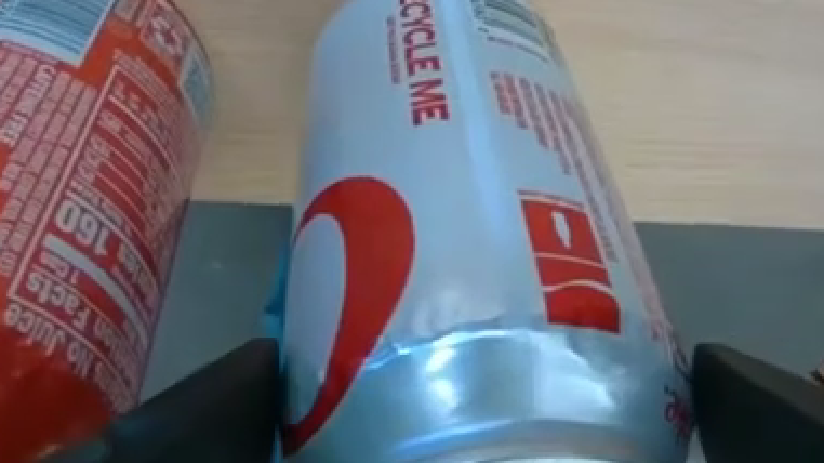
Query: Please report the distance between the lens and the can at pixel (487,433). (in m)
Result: 0.086
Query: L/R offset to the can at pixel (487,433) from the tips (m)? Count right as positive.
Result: -0.002
